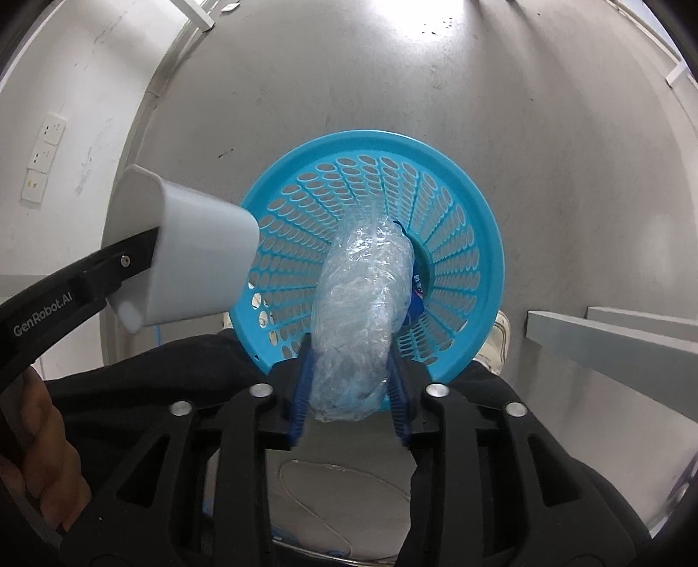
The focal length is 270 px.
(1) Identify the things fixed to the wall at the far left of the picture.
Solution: White electrical outlets
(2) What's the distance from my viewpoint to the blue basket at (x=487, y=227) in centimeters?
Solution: 20.5 centimetres.
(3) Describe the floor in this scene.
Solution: Smooth, grey indoor floor
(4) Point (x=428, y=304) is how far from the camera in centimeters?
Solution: 40.7 centimetres.
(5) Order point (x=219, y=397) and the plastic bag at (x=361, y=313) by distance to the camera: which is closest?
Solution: The plastic bag at (x=361, y=313).
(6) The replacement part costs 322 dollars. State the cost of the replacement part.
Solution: 322 dollars
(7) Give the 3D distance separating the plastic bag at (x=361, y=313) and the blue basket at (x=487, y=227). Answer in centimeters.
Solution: 15.7 centimetres.
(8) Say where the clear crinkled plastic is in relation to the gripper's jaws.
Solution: The clear crinkled plastic is between the two jaws of the gripper.
